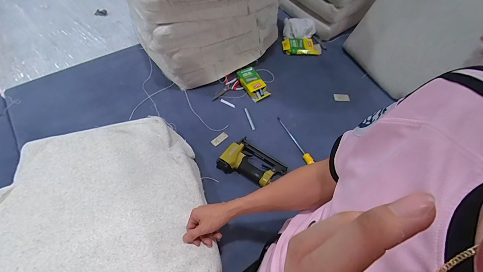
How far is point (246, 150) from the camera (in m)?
0.754
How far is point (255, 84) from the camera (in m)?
0.943
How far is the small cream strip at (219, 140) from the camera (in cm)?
85.2
